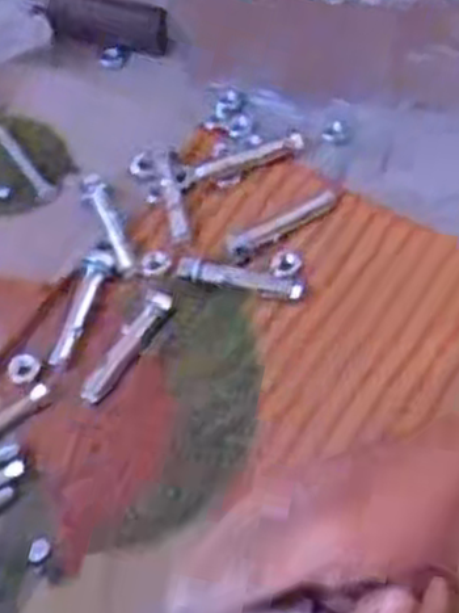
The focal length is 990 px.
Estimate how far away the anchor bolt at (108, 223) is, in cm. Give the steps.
Opposite edges: (88, 176), (134, 272)
Actual span ≈ 5.0 cm
Span in the image = sqrt((134 - 88)^2 + (272 - 176)^2) = 106 px
Distance = focal length * actual span / span in the image = 990 * 5.0 / 106 = 46.7 cm
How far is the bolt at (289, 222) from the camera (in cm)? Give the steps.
Opposite edges: (227, 253), (340, 197)
Actual span ≈ 5.9 cm
Span in the image = sqrt((340 - 227)^2 + (253 - 197)^2) = 126 px
Distance = focal length * actual span / span in the image = 990 * 5.9 / 126 = 46.4 cm
